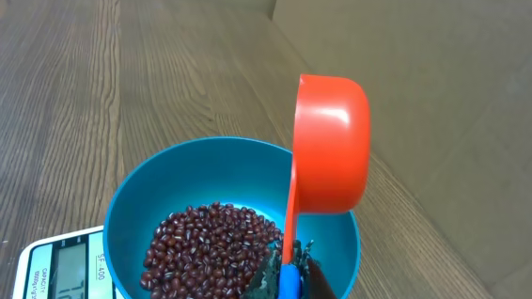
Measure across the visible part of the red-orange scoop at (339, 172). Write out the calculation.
Physical span ~ 2.9 cm
Opposite edges: (293, 168), (366, 175)
Span in the image = sqrt((366 - 293)**2 + (175 - 168)**2) = 73 px
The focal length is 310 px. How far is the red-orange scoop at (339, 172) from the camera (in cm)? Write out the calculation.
Depth = focal length * physical span / span in the image = 310 * 2.9 / 73 = 12.3 cm
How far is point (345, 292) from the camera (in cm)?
18.3
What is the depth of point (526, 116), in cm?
31.5
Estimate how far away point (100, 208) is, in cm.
29.3
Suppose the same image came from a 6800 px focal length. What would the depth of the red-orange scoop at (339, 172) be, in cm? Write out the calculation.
Depth = focal length * physical span / span in the image = 6800 * 2.9 / 73 = 270.1 cm
